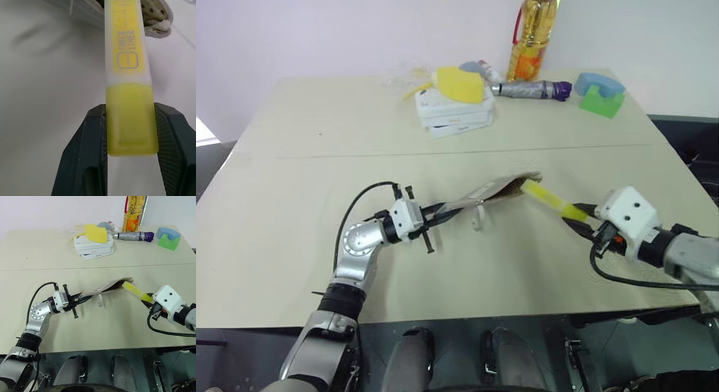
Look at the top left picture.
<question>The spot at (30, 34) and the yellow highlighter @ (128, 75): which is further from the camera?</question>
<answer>Between the spot at (30, 34) and the yellow highlighter @ (128, 75), the greater distance from the camera belongs to the spot at (30, 34).</answer>
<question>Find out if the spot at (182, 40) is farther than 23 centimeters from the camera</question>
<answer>yes</answer>
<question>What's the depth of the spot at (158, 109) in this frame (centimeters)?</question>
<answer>The camera sees the spot at (158, 109) at a depth of 8.3 centimeters.</answer>
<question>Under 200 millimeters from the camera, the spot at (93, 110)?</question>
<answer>yes</answer>
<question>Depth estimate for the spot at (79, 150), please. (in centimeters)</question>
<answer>Seen from the camera, the spot at (79, 150) lies at a depth of 6.4 centimeters.</answer>
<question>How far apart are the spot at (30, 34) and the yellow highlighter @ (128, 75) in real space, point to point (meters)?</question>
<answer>The straight-line distance between the spot at (30, 34) and the yellow highlighter @ (128, 75) is 0.143 meters.</answer>
